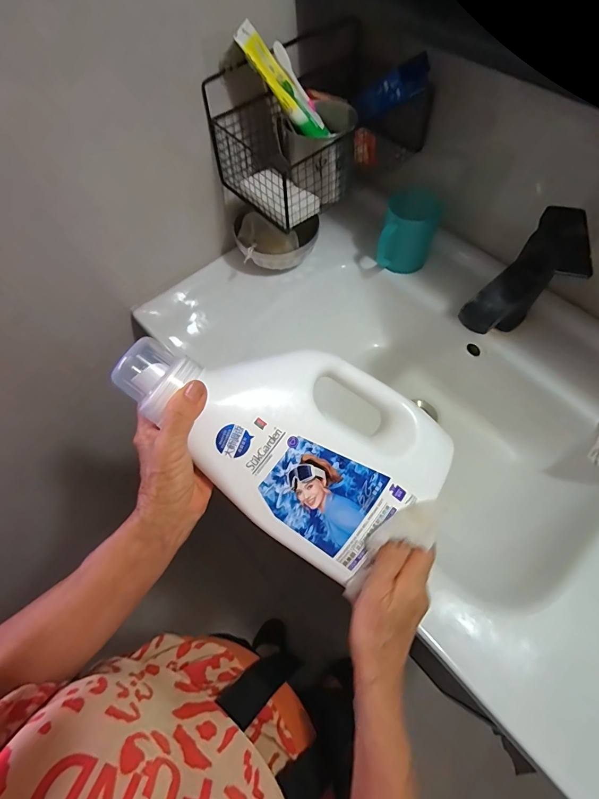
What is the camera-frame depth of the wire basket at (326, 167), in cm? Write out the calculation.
Opposite edges: (238, 200), (431, 83)
Real span across the view ≈ 31.2 cm
Apparent span = √((431 - 238)² + (200 - 83)²) = 226 px
Focal length ≈ 390 px
Depth = focal length × real span / apparent span = 390 × 31.2 / 226 = 53.8 cm
